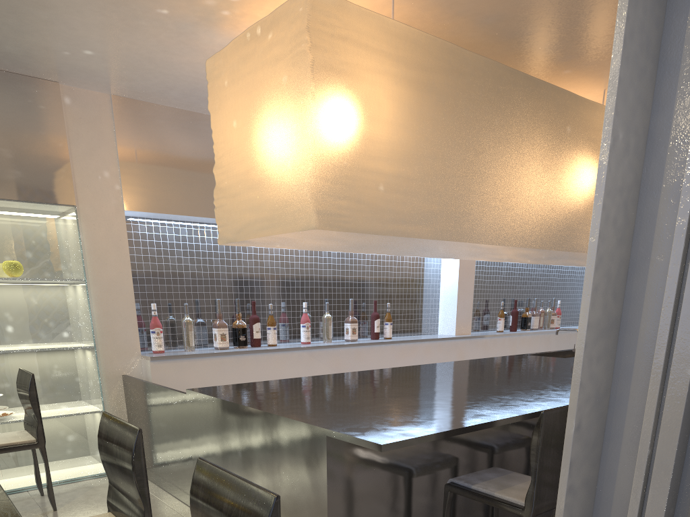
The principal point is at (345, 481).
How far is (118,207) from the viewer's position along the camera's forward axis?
184cm

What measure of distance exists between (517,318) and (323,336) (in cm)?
141

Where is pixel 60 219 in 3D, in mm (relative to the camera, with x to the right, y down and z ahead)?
(-889, -819, 1735)

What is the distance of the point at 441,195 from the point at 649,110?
882 mm

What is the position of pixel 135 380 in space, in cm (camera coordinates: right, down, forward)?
(-71, -34, 188)

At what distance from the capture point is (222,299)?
7.44 ft

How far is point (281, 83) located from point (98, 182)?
0.93 metres

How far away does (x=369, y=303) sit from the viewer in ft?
9.02

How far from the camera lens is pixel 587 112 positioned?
5.38 feet

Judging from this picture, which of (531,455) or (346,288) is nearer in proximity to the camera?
(531,455)

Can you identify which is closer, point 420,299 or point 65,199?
point 65,199

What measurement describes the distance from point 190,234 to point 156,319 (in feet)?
1.25

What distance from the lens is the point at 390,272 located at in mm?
2786

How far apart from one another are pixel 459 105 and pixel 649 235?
99 centimetres

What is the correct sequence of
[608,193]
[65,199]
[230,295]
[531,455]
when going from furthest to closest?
[230,295], [65,199], [531,455], [608,193]

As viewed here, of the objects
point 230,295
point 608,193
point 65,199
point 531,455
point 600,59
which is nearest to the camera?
point 608,193

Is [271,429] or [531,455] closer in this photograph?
[531,455]

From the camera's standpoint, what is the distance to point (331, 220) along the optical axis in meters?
1.18

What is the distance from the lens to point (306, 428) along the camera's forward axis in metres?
1.12

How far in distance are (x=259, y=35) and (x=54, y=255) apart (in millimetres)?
961

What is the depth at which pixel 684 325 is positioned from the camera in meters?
0.49

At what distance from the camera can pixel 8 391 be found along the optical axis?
1758mm

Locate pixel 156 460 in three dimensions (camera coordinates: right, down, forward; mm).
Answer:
(-634, -71, 1867)
